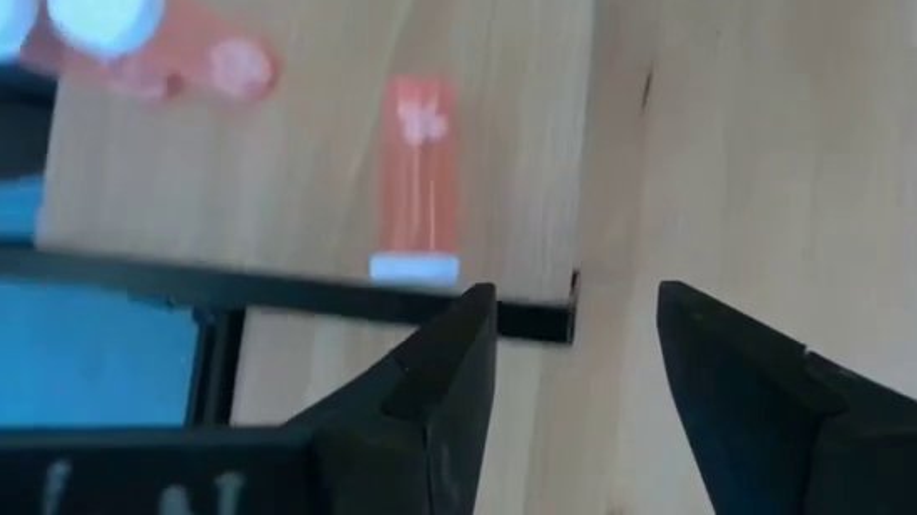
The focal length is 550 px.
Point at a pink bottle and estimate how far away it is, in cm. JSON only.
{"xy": [124, 19], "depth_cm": 13.3}
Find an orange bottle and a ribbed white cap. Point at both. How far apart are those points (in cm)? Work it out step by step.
Orange bottle: pixel (412, 206), depth ≈ 18.0 cm
Ribbed white cap: pixel (425, 270), depth ≈ 17.1 cm
Gap across the image ≈ 2.1 cm
Depth gap = 18.0 - 17.1 = 0.9 cm
Straight-line distance = √(gap across the image² + depth gap²) = √(2.1² + 0.9²) = 2.3 cm
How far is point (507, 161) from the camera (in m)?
0.18
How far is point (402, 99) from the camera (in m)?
0.18
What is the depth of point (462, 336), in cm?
7.9
